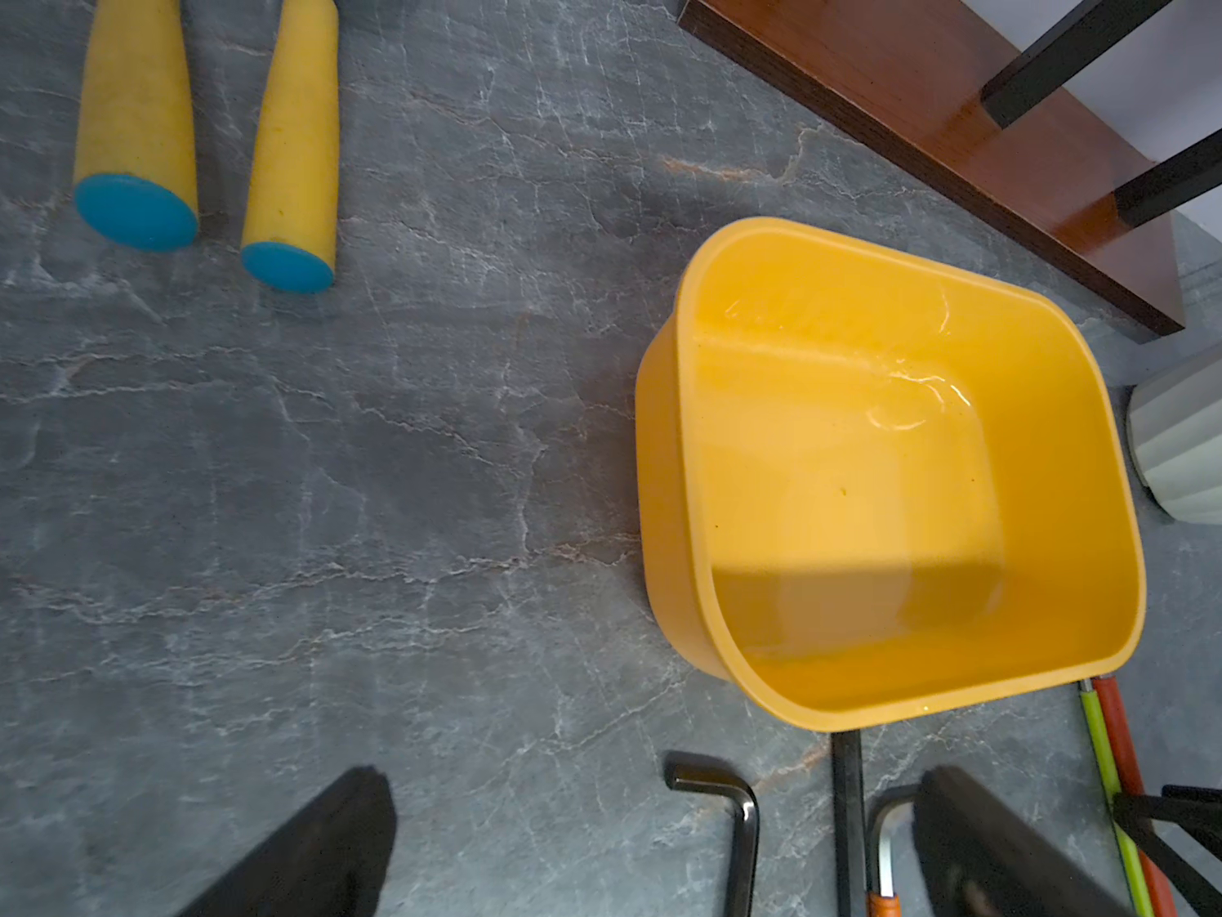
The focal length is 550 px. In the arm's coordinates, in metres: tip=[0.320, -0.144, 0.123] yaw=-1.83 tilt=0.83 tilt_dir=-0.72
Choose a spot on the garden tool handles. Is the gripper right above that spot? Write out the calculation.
Garden tool handles: pixel (133, 127)
Spot straight below the gripper: (504, 717)
Offset right in the image ~ -0.116 m
Offset up in the image ~ 0.147 m
Image right, in the arm's axes = (cos(yaw), sin(yaw)) = (cos(-1.83), sin(-1.83)) = (-0.256, -0.967)
Image up, in the arm's axes = (-sin(yaw), cos(yaw)) = (0.967, -0.256)
Move = offset right * image right + offset up * image up = -0.116 * (-0.256, -0.967) + 0.147 * (0.967, -0.256) = (0.172, 0.075) m
Target = tip + move = (0.320, -0.144) + (0.172, 0.075) = (0.492, -0.069) m
Length of the move = sqrt(0.172**2 + 0.075**2) = 0.188 m
Lined up (within 0.02 m)? 0.188 >= 0.02, so no
